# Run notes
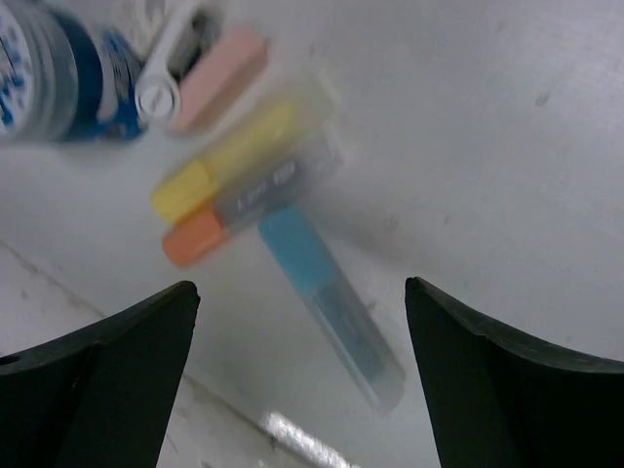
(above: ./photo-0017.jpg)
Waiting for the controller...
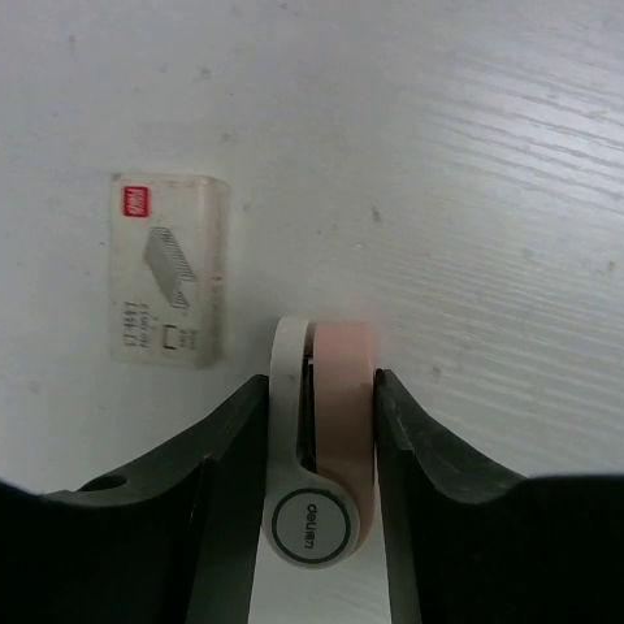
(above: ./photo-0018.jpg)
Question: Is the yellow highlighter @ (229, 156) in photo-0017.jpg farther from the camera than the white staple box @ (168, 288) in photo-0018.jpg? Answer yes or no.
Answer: Yes.

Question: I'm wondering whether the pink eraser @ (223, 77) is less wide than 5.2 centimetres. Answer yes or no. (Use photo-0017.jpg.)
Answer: Yes.

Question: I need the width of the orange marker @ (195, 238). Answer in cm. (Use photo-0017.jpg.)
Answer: About 2.0 centimetres.

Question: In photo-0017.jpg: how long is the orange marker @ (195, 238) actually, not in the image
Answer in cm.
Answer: About 10.8 centimetres.

